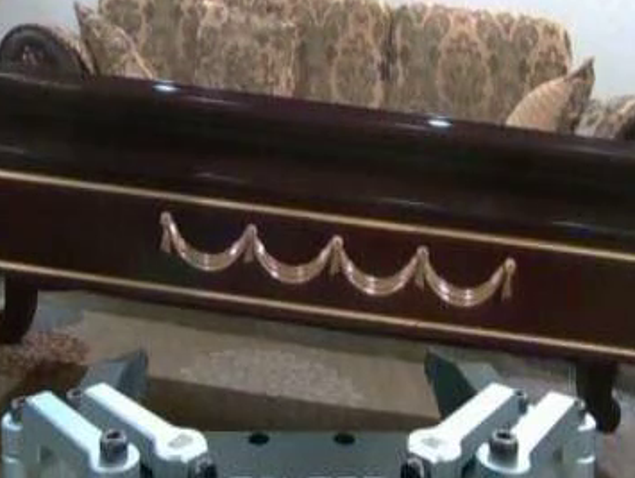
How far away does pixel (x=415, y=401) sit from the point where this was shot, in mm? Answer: about 1490 mm
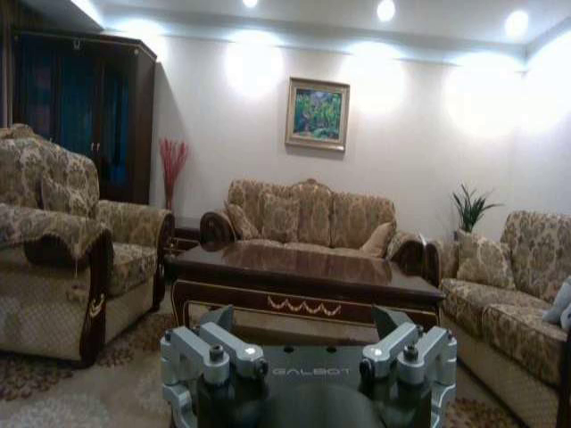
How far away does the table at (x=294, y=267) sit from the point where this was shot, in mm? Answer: about 1936 mm
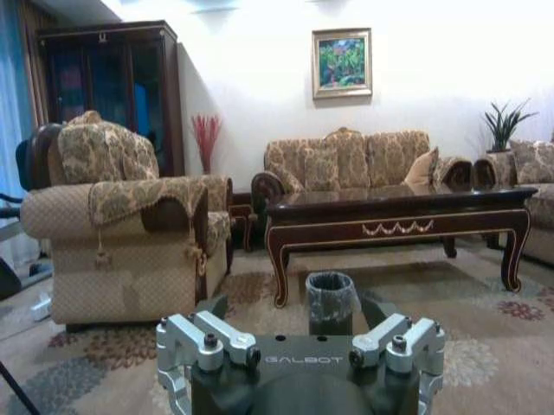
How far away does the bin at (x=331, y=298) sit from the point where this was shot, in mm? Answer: about 1256 mm
